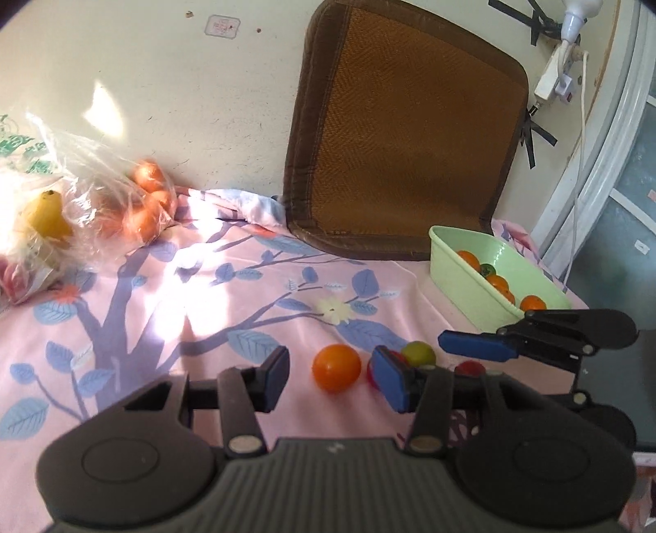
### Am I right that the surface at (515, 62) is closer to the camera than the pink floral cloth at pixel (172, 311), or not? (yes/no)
no

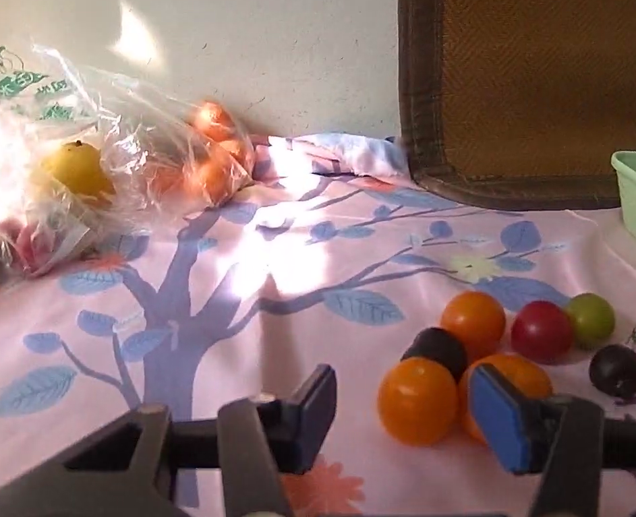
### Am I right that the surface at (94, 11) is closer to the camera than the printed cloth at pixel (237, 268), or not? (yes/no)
no

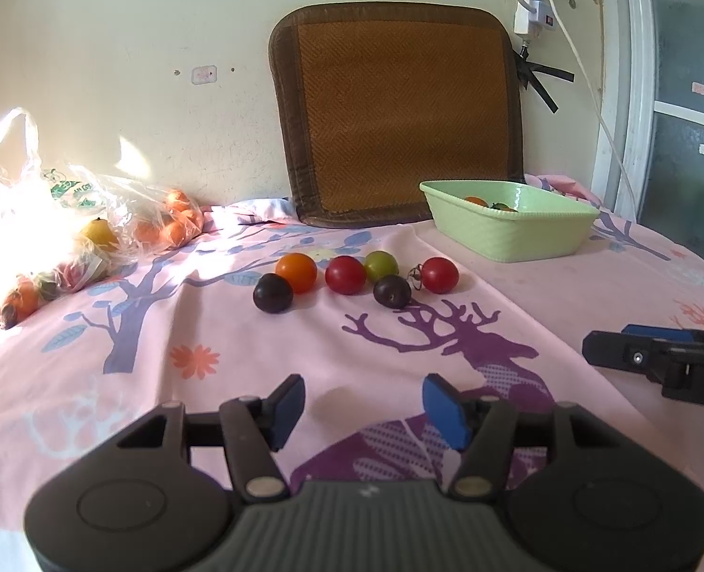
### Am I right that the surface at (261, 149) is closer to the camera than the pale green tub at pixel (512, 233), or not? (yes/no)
no

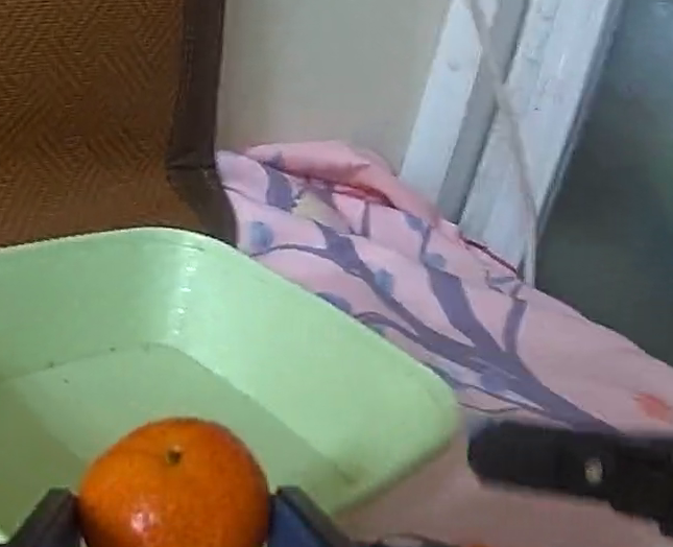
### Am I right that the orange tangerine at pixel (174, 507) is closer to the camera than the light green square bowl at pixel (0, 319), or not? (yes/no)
yes

